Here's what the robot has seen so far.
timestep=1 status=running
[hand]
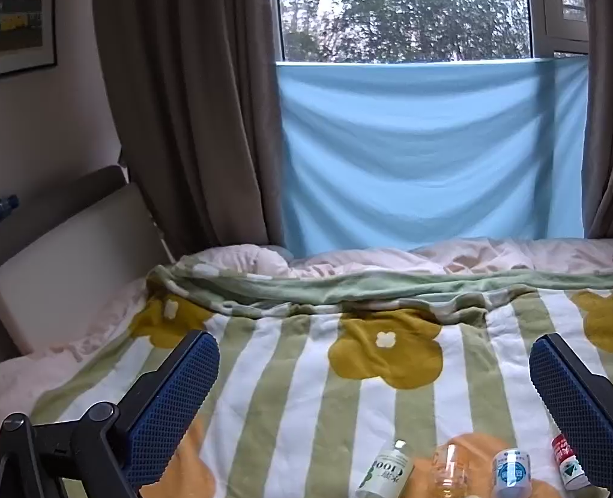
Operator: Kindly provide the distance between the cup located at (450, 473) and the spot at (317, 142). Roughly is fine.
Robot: around 100 cm
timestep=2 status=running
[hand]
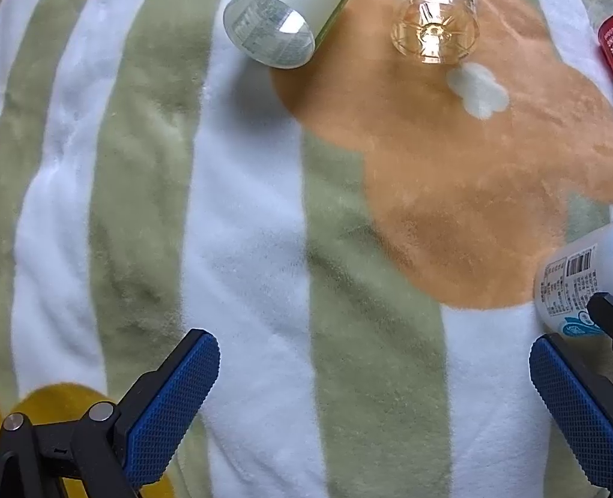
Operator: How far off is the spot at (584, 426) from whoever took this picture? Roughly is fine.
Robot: around 7 cm
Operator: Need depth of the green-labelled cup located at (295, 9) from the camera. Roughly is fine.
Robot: around 17 cm
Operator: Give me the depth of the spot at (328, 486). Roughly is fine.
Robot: around 17 cm
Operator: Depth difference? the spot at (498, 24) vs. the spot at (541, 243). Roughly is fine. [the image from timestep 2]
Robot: around 4 cm
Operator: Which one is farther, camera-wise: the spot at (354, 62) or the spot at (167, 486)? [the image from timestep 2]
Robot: the spot at (354, 62)
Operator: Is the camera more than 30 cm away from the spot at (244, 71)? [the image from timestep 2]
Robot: nope
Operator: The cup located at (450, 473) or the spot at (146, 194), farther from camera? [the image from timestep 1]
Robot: the spot at (146, 194)
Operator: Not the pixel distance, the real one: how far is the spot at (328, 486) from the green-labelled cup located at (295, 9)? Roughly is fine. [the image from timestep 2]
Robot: around 26 cm
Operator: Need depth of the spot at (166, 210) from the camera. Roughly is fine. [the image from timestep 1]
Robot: around 119 cm
